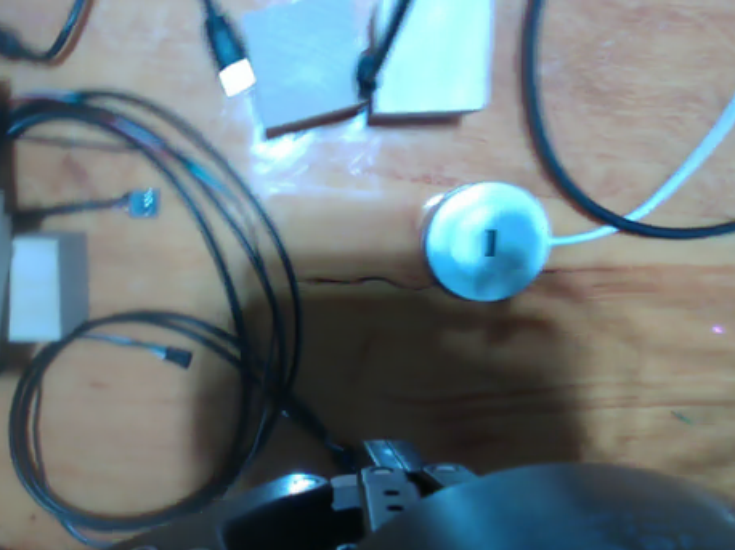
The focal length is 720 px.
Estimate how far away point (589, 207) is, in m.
0.367
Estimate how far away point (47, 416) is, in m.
0.405
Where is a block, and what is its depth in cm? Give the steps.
Location: (48, 254)
Endpoints: (48, 233), (48, 340)
Size in pixels = 340 - 233 = 107 px
Physical size ≈ 5.1 cm
Depth = focal length * physical size / size in pixels = 720 * 5.1 / 107 = 34.3 cm
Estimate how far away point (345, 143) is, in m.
0.376
